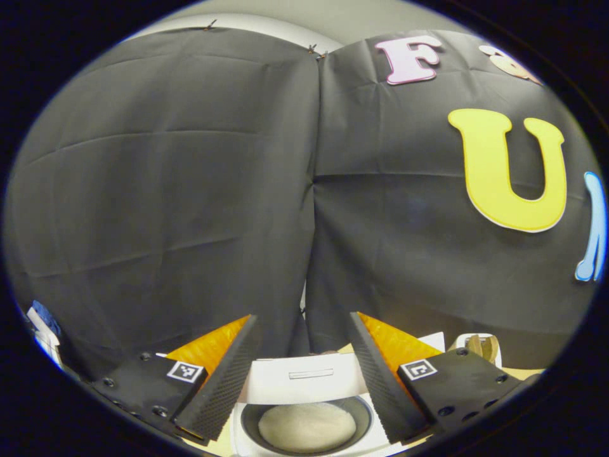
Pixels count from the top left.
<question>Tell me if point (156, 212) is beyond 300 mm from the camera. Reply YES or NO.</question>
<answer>YES</answer>
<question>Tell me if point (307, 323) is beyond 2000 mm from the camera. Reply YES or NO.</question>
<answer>NO</answer>
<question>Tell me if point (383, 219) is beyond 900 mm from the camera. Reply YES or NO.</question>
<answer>NO</answer>
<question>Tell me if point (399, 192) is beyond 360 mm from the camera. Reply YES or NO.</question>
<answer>YES</answer>
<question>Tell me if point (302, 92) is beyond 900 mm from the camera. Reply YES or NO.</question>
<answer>NO</answer>
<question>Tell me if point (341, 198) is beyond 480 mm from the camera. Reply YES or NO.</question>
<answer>YES</answer>
